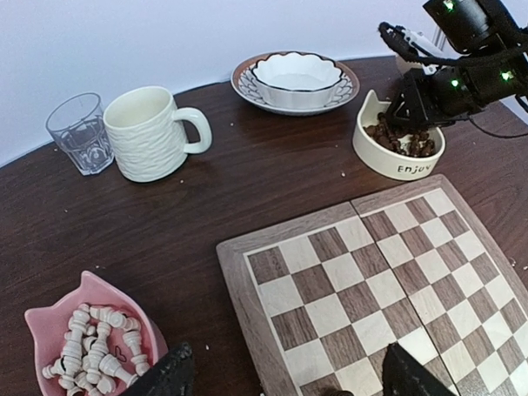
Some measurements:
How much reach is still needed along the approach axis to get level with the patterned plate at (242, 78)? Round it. Still 41 centimeters.
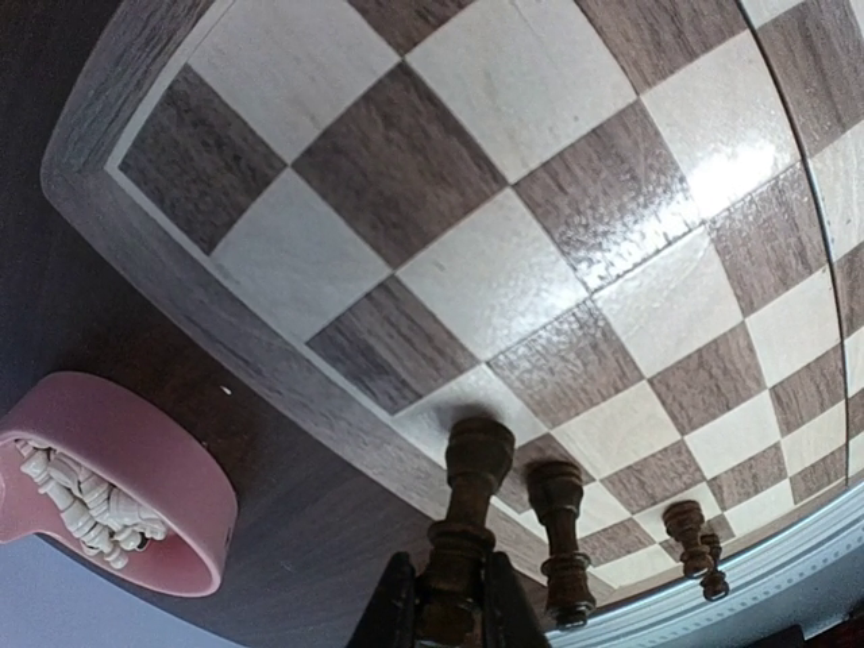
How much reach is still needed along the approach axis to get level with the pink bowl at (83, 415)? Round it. Still 4 centimeters.
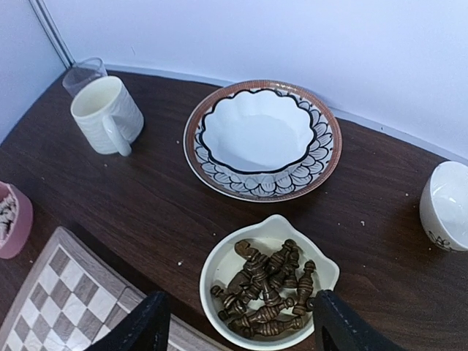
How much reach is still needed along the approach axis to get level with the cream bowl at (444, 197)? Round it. Still 15 centimeters.
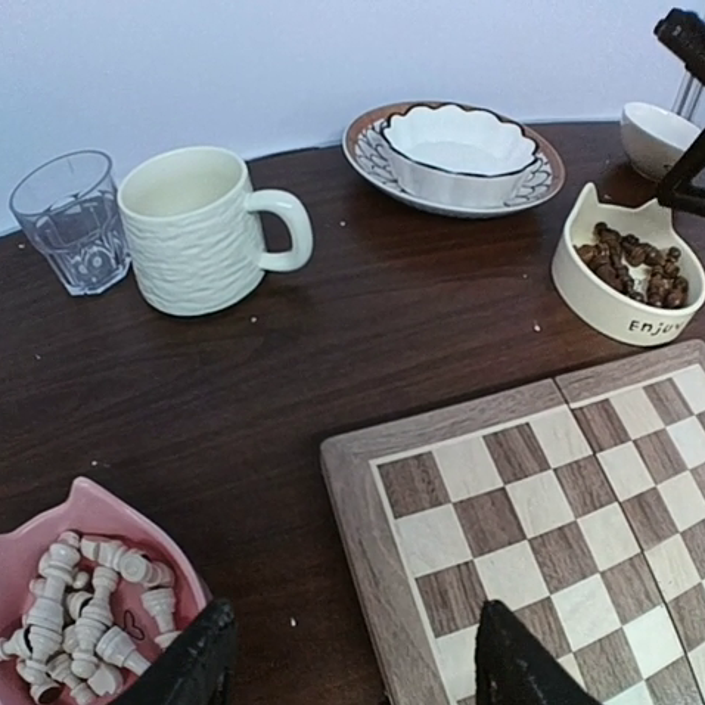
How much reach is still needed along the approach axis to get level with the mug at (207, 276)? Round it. Still 25 centimeters.
